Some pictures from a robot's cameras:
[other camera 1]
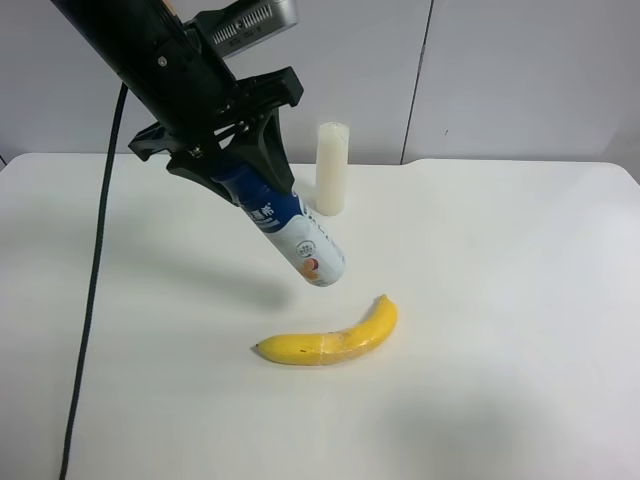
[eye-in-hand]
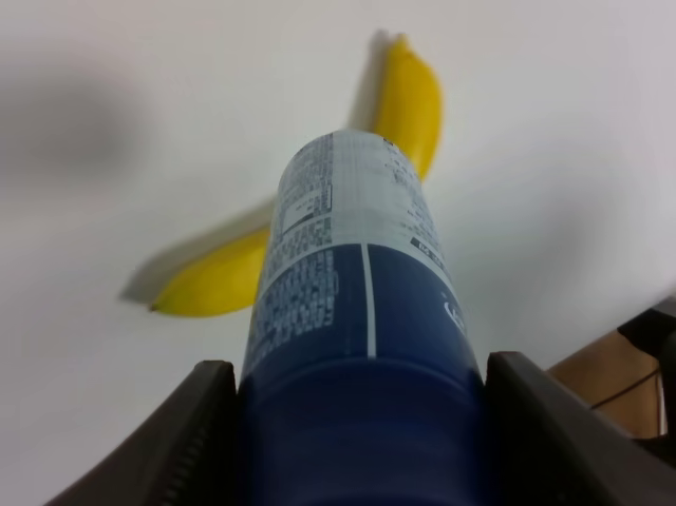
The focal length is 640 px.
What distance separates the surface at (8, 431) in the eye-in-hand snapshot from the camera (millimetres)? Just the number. 303
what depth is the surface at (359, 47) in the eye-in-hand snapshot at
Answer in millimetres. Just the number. 339
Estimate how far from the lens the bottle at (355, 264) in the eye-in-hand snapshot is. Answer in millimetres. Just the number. 119
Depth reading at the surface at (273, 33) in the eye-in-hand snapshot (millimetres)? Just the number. 316
